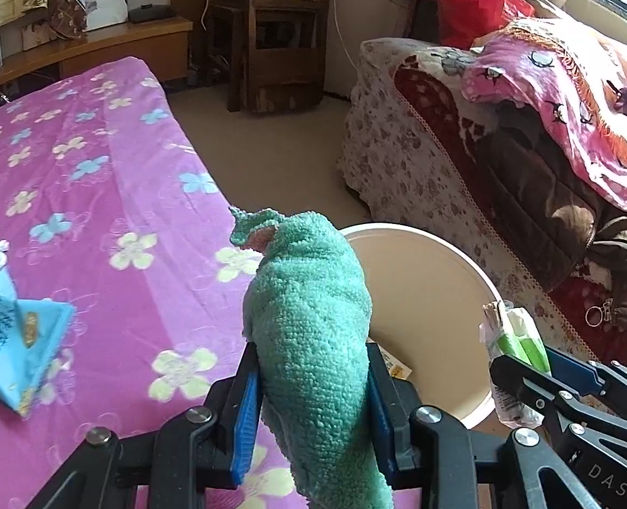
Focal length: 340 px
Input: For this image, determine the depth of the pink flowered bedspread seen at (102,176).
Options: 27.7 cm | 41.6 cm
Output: 27.7 cm
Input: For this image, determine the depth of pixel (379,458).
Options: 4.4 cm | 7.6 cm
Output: 7.6 cm
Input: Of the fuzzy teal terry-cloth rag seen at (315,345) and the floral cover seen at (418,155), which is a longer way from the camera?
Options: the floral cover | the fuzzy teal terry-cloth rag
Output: the floral cover
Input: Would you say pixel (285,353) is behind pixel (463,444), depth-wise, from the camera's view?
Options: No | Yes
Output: Yes
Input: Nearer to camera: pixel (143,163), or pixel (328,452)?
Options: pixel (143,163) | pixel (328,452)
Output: pixel (328,452)
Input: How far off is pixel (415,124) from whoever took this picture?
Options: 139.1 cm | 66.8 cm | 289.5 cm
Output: 66.8 cm
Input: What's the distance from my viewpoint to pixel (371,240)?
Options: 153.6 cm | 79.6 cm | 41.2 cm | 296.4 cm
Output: 41.2 cm
